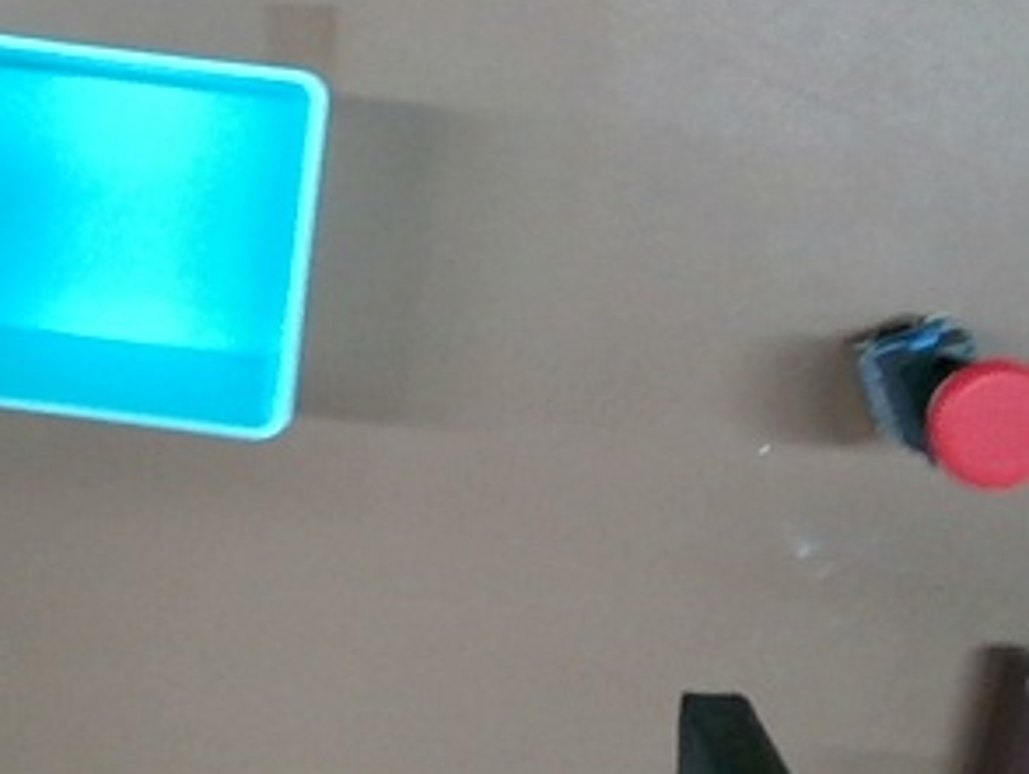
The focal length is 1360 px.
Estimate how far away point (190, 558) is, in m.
0.472
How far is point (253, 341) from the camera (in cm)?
46.2
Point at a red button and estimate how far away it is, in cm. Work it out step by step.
Position in the image: (995, 415)
Edge pixels: (995, 362), (995, 488)
Size in pixels = 488 - 362 = 126 px
Real size ~ 3.7 cm
Depth = focal length * real size / size in pixels = 1360 * 3.7 / 126 = 39.9 cm
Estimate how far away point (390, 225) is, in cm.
46.0
